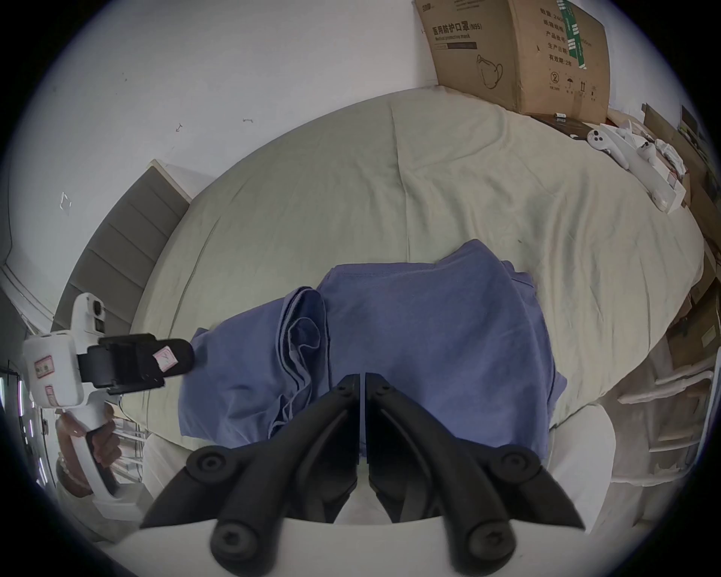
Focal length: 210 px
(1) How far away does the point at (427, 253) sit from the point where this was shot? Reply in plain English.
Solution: Estimated at 0.218 metres.
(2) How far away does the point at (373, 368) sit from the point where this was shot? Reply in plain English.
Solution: Roughly 0.167 metres.
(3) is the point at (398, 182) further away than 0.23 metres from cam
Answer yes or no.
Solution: Yes.
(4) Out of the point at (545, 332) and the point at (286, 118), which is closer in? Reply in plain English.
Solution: The point at (545, 332) is closer to the camera.
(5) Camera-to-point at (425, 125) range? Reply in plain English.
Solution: The camera is 0.388 metres from the point at (425, 125).
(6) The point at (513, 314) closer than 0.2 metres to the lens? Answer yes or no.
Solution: Yes.
